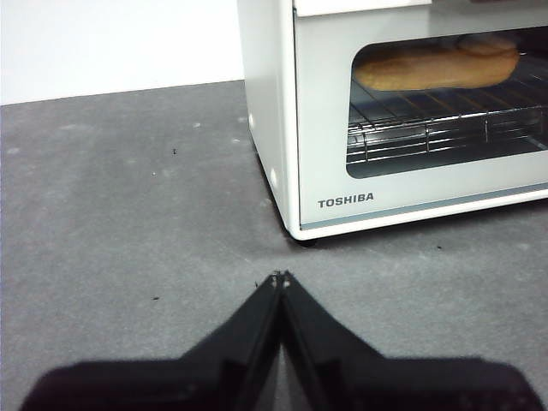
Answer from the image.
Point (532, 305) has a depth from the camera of 25 cm.
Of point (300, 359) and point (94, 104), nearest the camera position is point (300, 359).
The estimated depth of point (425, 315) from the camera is 25 cm.
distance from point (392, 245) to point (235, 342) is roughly 25 cm
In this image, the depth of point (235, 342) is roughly 8 cm.
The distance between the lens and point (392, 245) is 31 cm.
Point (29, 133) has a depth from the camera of 55 cm.
